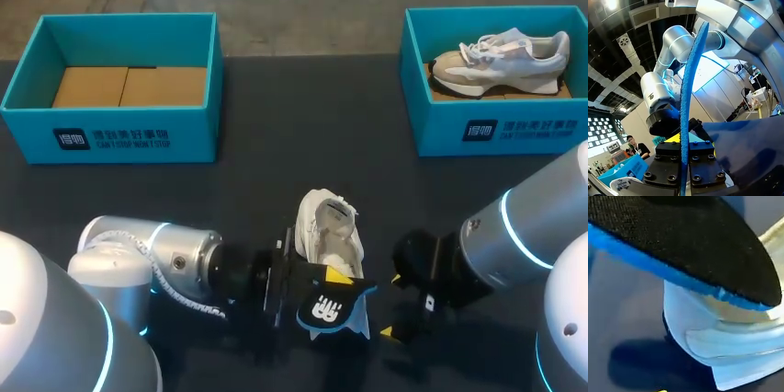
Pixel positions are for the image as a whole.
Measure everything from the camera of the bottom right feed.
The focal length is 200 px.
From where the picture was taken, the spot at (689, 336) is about 11 centimetres away.
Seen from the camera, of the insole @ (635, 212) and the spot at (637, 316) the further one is the spot at (637, 316).
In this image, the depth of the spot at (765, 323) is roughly 11 centimetres.
